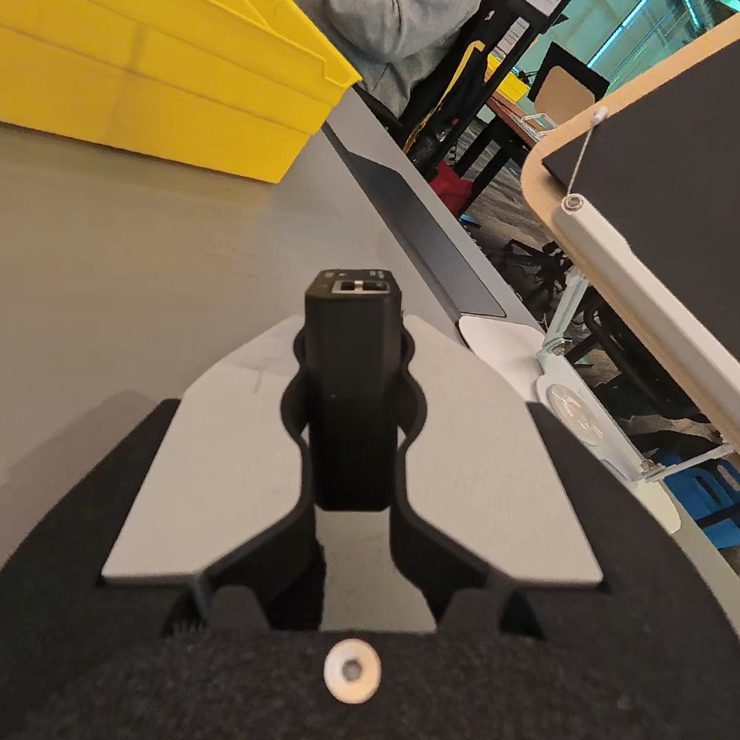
Input: what is distance between point [515, 249] and point [357, 482]
Measure in inches.
Output: 138.0
Input: Would you say point [254, 355] or point [35, 585] is farther from the camera?
Output: point [254, 355]
Input: For the log: distance between point [504, 127] and point [605, 260]? Measure in inches.
Output: 101.7
Input: Give me the depth of point [515, 249]. Measure in inches.
Output: 130.9
Input: Which of point [504, 127] or point [605, 260] is the shorter distance from the camera?
Output: point [605, 260]
